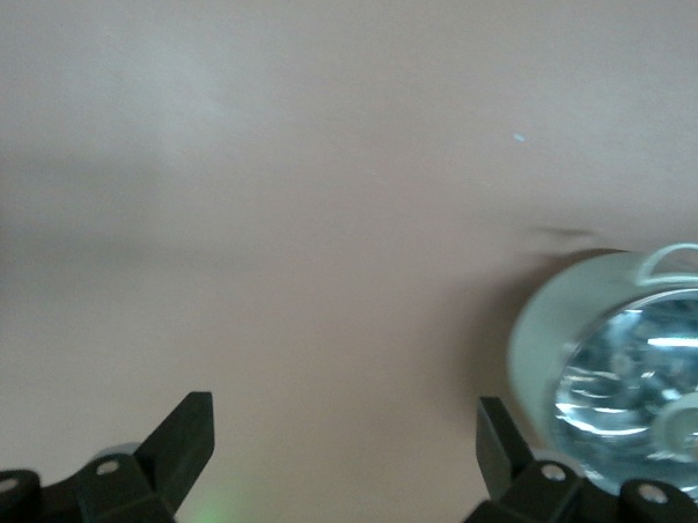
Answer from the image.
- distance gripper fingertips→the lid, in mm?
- 412 millimeters
